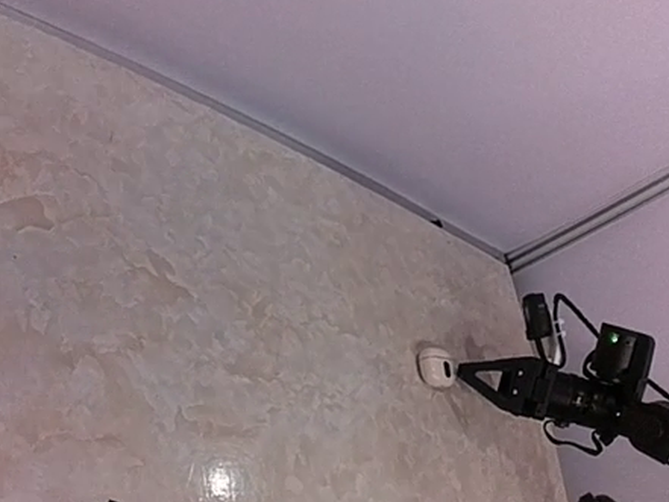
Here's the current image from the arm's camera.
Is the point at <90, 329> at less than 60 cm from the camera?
yes

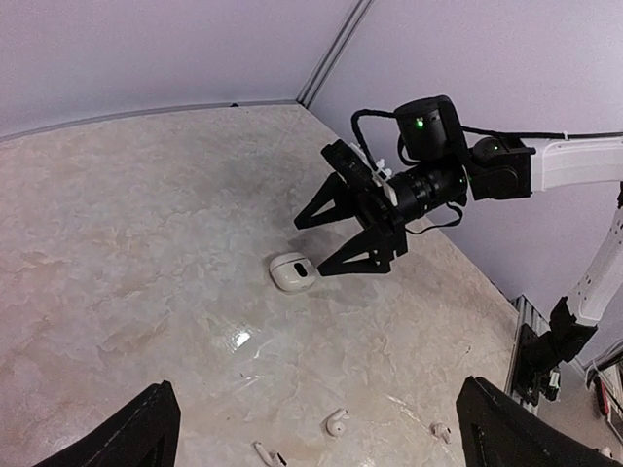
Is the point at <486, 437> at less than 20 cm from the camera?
yes

